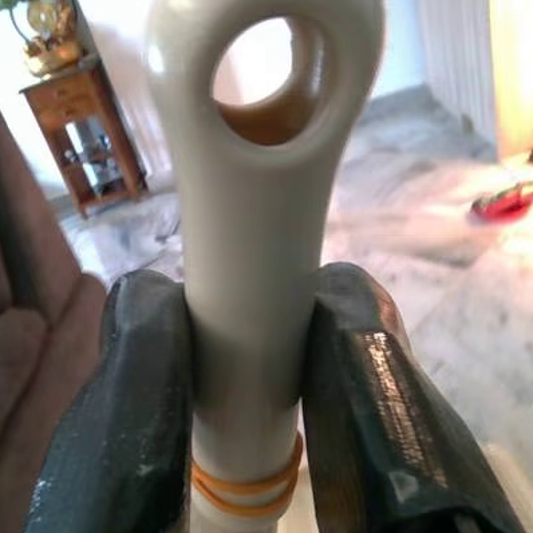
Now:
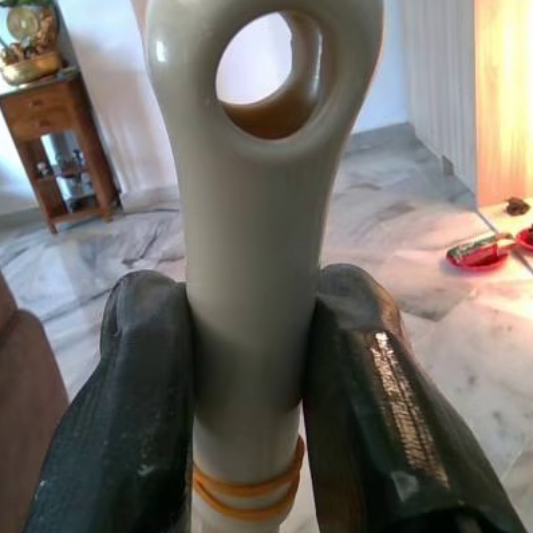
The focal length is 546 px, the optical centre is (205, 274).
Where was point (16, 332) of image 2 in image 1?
[85, 292]
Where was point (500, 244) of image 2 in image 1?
[523, 192]
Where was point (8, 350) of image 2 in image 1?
[84, 304]
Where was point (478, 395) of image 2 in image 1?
[510, 331]
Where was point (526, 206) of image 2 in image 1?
out of view
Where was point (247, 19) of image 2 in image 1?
on the gripper
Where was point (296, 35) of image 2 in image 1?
on the gripper
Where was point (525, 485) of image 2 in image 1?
out of view
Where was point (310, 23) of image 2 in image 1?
on the gripper
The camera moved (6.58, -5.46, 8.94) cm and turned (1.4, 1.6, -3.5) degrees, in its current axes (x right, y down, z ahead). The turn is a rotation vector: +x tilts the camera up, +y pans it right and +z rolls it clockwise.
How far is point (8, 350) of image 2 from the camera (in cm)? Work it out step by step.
Match in image 1: (84, 304)
Lens distortion: small
Without the rotation = (84, 304) rotated by (-1.4, -1.6, 3.5) degrees = (66, 310)
Disparity in x = 66 - 8 = 58 px
Pixels from centre = 66 - 205 = -139 px
Depth = (focal length * move right - pixels from centre * move ahead) / disparity = (546 * 6.58 - (-139) * 8.94) / 58 = (3592.68 - (-1242.66)) / 58 = 4835.34 / 58 = 83.4 cm
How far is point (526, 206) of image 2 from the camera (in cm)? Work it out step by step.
Match in image 1: out of view, so can't triangulate
Depth by eye: about 157.4 cm
